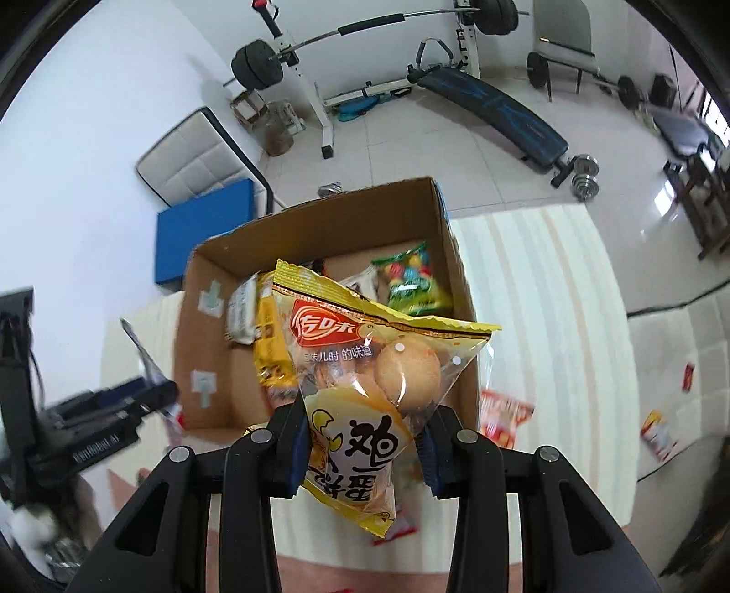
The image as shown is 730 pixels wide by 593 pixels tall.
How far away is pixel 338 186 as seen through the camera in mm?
1232

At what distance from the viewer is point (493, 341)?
0.922 ft

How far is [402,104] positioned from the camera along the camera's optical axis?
1413mm

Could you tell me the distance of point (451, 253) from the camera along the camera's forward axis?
23.5 cm

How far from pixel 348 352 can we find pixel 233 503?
5.5 cm

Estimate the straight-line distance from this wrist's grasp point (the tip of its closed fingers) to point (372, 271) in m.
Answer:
0.20

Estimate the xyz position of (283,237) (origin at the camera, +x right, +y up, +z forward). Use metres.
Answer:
(-0.098, 0.085, 0.315)

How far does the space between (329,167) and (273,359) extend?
4.544ft

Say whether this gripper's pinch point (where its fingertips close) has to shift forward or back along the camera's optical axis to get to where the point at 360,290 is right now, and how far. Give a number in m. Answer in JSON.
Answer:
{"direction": "forward", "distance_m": 0.175}

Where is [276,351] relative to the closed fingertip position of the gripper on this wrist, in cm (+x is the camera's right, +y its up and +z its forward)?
(-10.5, -1.3, 18.0)

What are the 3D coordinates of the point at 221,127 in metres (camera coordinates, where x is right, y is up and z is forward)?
(-0.454, 0.566, 0.654)

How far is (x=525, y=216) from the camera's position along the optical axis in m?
0.31

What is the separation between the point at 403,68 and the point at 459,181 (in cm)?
93.9

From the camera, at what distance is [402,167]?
49.43 inches

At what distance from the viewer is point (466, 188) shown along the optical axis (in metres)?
1.11

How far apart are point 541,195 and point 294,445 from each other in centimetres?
132.9

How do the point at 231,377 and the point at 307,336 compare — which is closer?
the point at 307,336

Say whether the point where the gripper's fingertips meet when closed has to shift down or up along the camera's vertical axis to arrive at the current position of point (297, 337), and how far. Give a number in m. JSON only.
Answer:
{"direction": "up", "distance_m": 0.027}

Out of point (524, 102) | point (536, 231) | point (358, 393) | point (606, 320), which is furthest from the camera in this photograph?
point (524, 102)

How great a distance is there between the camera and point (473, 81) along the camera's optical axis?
105.4 centimetres

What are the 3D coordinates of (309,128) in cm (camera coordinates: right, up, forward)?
(-39.4, 123.2, 160.0)

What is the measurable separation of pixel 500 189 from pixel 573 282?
100.2cm

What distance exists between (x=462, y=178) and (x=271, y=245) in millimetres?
1111

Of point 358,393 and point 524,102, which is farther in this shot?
point 524,102

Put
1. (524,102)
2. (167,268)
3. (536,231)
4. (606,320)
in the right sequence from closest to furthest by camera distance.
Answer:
(606,320) < (536,231) < (167,268) < (524,102)

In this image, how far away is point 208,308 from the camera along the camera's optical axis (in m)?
0.34

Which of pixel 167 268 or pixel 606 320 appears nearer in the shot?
pixel 606 320
